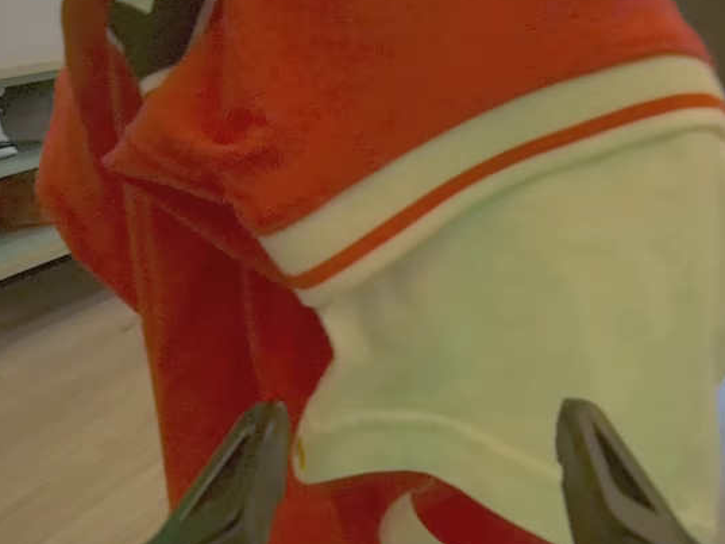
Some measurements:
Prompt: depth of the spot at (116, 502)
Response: 885 millimetres

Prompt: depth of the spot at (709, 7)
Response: 760 millimetres

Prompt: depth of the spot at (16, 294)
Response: 1649 millimetres

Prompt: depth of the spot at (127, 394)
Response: 1150 millimetres

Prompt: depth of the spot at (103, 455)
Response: 990 millimetres

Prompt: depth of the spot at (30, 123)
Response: 1552 millimetres

